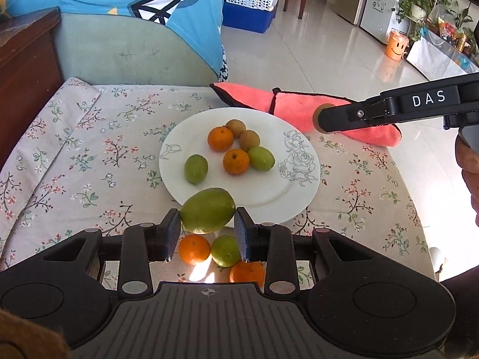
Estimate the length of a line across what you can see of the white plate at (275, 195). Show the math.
Real span ≈ 20.5 cm
Edges: (163, 144), (319, 182)
Span in the image = √((319 - 163)² + (182 - 144)²) = 161 px
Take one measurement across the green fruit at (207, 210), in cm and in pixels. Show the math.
Real span ≈ 2.6 cm
Edges: (198, 192), (217, 230)
Span in the image = √((217 - 198)² + (230 - 192)²) = 42 px
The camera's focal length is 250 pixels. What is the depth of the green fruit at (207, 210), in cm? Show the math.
Distance from the camera = focal length · real span / span in the image = 250 · 2.6 / 42 = 15.5 cm
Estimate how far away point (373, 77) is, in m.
1.403
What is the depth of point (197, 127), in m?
0.360
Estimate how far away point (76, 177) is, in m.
0.295
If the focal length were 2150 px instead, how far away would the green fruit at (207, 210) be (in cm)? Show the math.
Distance from the camera = focal length · real span / span in the image = 2150 · 2.6 / 42 = 133.1 cm
